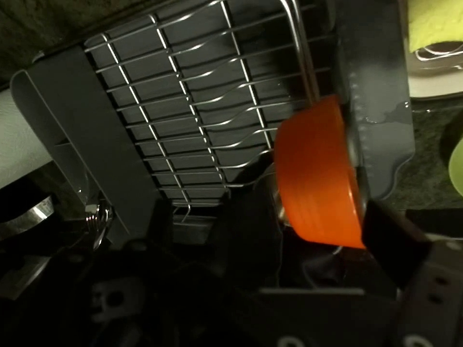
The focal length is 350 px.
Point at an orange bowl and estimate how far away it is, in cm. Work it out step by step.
Pixel: (315, 171)
Opposite edges: (300, 111), (331, 244)
Apparent span = √((331 − 300)² + (244 − 111)²) = 137 px
True span ≈ 9.9 cm
Depth = focal length × true span / apparent span = 350 × 9.9 / 137 = 25.3 cm
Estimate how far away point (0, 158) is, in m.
0.58
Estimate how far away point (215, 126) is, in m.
0.48
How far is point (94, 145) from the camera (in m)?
0.48
